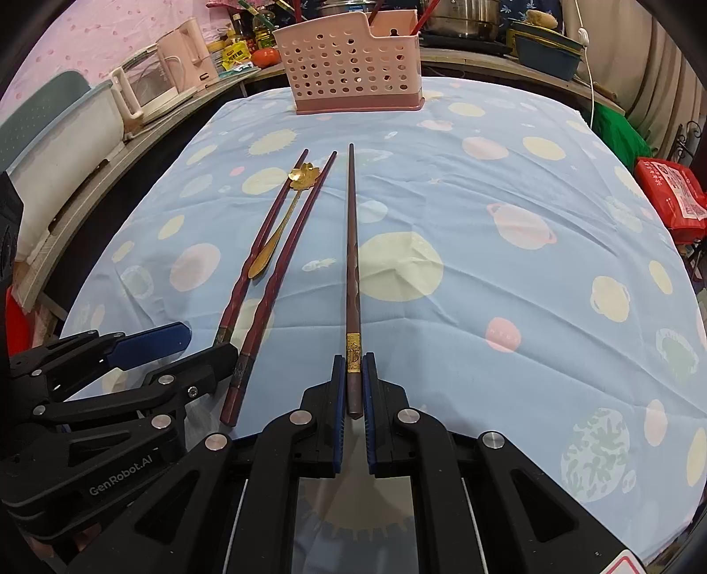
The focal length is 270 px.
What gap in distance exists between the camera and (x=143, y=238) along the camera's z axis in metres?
0.231

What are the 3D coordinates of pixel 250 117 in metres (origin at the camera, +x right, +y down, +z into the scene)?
(-0.181, -0.311, 0.374)

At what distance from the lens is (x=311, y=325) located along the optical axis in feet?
0.469

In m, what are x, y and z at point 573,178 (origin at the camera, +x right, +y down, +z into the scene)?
(0.208, -0.113, 0.180)

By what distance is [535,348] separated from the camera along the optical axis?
0.115 metres

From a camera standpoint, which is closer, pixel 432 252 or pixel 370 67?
pixel 432 252

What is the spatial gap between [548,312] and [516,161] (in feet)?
0.522

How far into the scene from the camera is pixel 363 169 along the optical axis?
21.4 centimetres

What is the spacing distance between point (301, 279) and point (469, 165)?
0.168 meters

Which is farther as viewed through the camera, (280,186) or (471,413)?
(280,186)

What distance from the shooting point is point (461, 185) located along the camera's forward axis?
0.186m

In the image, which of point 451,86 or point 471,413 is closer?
point 471,413

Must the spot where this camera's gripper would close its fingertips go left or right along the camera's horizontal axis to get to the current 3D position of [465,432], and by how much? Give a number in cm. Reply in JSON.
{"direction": "right", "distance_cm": 4.7}

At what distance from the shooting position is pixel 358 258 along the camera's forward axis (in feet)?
0.530

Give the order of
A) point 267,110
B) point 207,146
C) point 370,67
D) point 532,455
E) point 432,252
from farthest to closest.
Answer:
point 267,110, point 207,146, point 370,67, point 432,252, point 532,455

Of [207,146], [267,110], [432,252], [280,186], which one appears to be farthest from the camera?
[267,110]

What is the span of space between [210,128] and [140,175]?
287 mm

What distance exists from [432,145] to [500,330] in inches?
7.51

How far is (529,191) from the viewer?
0.174 metres

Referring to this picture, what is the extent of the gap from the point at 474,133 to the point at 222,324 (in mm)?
293

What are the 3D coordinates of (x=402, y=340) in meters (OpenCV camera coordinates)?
(0.023, 0.021, 0.130)

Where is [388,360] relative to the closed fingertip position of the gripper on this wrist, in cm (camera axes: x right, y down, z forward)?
(1.4, -0.7, -0.3)

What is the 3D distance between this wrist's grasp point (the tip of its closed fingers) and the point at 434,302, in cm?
5.3

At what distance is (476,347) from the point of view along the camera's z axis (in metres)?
0.122

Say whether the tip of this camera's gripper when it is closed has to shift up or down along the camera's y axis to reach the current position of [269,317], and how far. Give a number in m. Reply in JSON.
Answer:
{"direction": "up", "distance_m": 0.025}

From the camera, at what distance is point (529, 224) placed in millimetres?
157

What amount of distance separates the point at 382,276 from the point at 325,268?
0.035m
